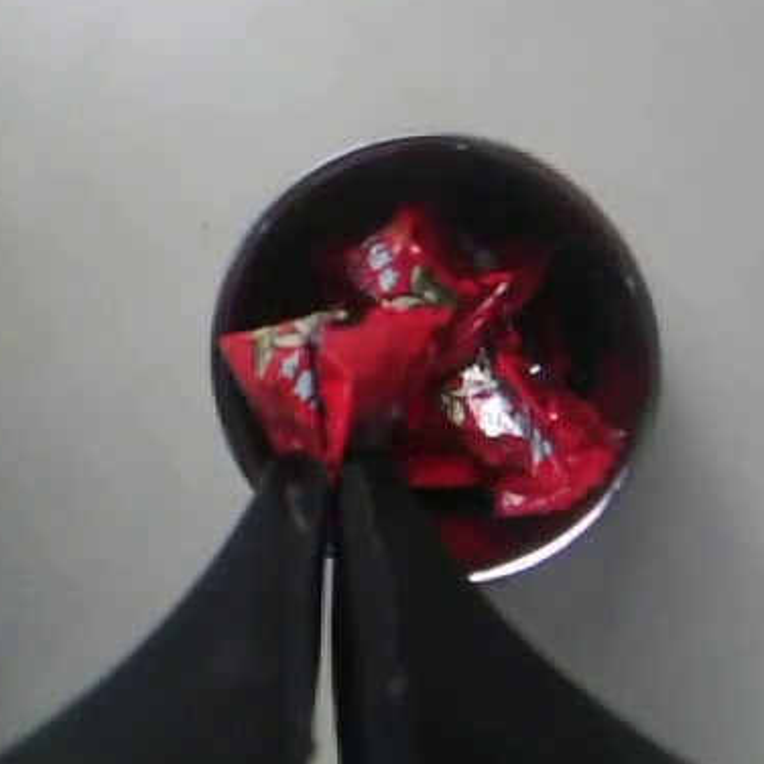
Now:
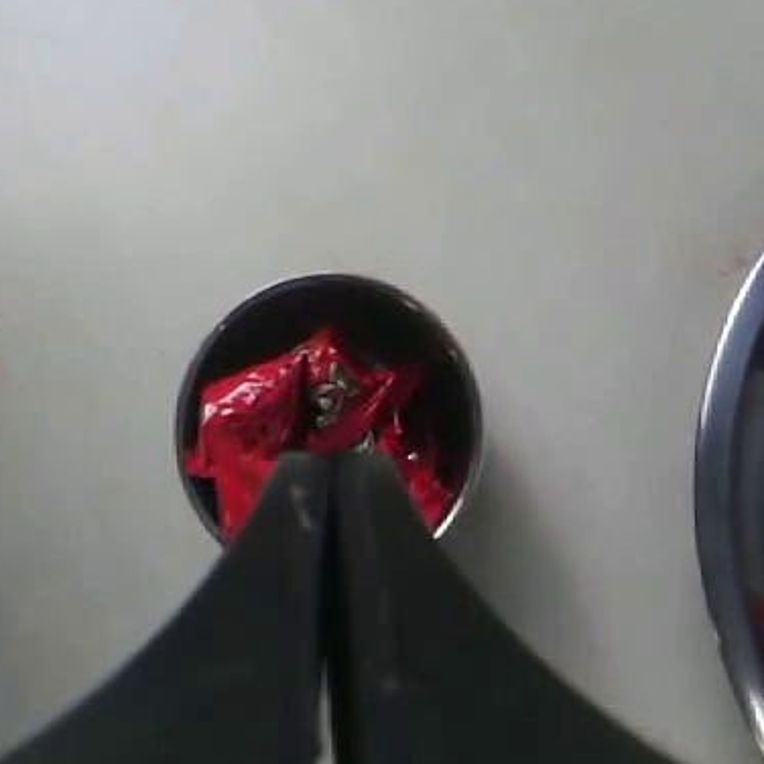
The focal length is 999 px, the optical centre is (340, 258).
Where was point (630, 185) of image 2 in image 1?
out of view
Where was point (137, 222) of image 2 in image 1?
[165, 55]
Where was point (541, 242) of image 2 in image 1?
[713, 74]
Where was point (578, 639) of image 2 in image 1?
[742, 596]
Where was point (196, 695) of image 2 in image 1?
on the gripper
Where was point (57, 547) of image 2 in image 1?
[83, 466]
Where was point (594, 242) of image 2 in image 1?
out of view
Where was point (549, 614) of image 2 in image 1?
[705, 565]
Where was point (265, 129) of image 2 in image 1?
out of view
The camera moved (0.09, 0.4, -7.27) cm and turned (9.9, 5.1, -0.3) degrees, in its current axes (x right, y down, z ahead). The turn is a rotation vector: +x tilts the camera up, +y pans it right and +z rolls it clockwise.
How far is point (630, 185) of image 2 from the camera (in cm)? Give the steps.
Match in image 1: out of view, so can't triangulate
Depth by eye ≈ 30.7 cm
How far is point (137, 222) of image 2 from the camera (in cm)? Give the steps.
Match in image 1: (165, 55)
Lens distortion: small
With the camera's turn undone = (165, 55) rotated by (-9.9, -5.1, 0.3) degrees = (77, 227)
Parallax in x = 77 − 137 = -60 px
Pixels from centre = 77 − 340 = -263 px
Depth = (focal length × move right − pixels from centre × move ahead) ÷ parallax = (999 × 0.09 − (-263) × (-7.27)) ÷ (-60) = (89.91 − 1912.01) ÷ (-60) = -1822.1 ÷ (-60) = 30.4 cm
